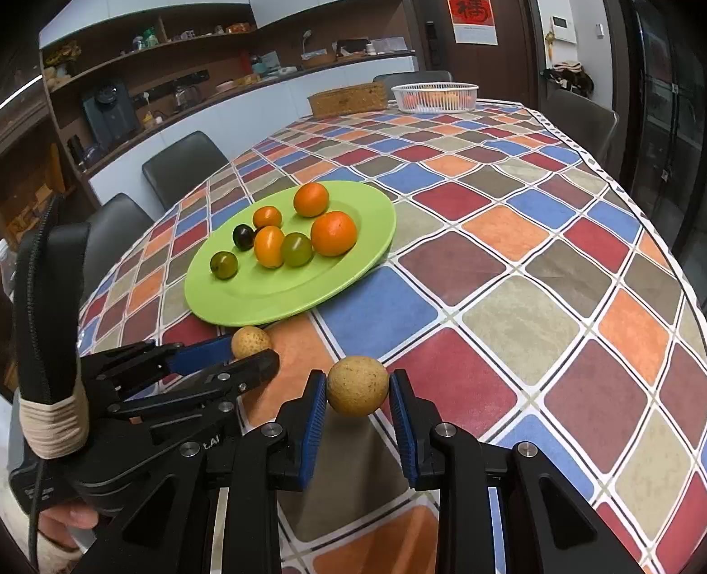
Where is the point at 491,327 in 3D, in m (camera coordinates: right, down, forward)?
(0.090, 0.025, 0.165)

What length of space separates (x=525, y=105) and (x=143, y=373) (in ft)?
8.479

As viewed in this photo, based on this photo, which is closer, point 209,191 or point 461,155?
point 461,155

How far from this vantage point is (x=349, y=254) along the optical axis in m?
0.226

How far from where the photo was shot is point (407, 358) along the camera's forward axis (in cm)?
16.4

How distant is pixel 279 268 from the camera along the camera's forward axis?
9.80 inches

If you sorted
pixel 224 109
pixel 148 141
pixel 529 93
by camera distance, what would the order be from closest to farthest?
pixel 148 141, pixel 224 109, pixel 529 93

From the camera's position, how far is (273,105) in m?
1.503

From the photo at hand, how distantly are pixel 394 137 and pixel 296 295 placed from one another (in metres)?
0.446

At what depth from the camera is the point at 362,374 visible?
0.110 m

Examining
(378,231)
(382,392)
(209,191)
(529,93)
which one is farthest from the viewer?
(529,93)

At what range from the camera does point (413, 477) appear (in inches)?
2.49

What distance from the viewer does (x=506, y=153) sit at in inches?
14.32

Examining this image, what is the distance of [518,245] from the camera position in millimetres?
213

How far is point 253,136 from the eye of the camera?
138.7 cm

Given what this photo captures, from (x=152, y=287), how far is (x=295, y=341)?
0.260 meters

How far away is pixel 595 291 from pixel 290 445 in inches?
9.19

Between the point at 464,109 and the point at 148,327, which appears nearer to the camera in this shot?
the point at 148,327

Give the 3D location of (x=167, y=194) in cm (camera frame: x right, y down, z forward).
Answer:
(-72.8, -37.4, 87.4)

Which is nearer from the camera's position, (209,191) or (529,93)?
(209,191)

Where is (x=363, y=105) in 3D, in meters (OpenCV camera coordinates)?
(0.031, -0.600, 0.778)

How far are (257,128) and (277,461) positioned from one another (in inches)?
69.62

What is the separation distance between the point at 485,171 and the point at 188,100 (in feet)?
5.752
